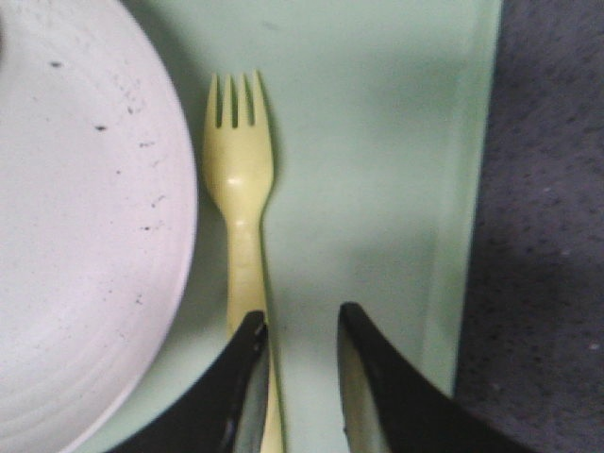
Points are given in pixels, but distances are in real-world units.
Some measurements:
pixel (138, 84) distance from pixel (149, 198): 4.2 centimetres
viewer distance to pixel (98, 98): 17.7 centimetres
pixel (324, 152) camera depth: 17.8 centimetres
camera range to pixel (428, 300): 17.3 centimetres
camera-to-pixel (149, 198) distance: 17.5 centimetres
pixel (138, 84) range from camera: 17.1 centimetres
